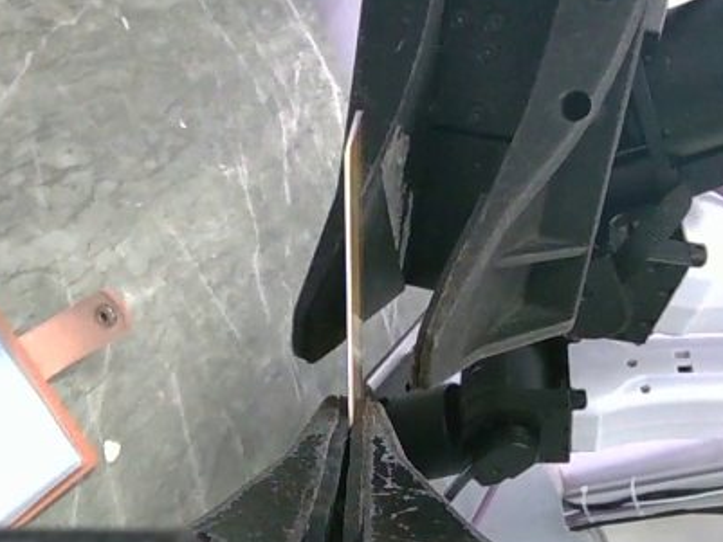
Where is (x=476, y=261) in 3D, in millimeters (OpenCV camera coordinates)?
(26, -2, 161)

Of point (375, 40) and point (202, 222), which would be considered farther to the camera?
point (202, 222)

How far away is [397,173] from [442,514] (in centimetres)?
12.9

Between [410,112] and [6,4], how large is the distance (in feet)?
0.912

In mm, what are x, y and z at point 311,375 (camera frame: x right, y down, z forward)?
(-34, 71, 472)

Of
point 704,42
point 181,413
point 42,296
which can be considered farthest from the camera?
point 181,413

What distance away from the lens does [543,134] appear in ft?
0.573

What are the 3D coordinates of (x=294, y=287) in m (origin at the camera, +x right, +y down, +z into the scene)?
(-0.046, 0.012, 0.493)

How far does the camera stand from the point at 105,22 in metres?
0.431

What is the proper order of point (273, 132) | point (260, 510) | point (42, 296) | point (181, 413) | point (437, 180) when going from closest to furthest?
point (260, 510)
point (437, 180)
point (42, 296)
point (181, 413)
point (273, 132)

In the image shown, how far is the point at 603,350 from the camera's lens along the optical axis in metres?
0.416

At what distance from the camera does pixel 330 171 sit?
59.1 centimetres

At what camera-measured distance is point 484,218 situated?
0.166 metres

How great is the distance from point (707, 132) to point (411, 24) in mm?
129

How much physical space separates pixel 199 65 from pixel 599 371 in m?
0.329

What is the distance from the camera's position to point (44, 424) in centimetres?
28.7

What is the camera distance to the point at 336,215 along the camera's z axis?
0.583 feet

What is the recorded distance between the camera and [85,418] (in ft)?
1.059

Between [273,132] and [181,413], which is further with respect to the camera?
[273,132]

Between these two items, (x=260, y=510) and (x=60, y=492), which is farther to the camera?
(x=60, y=492)

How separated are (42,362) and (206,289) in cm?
12.6

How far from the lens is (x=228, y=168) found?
18.84 inches

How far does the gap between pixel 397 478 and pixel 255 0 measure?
0.549 meters
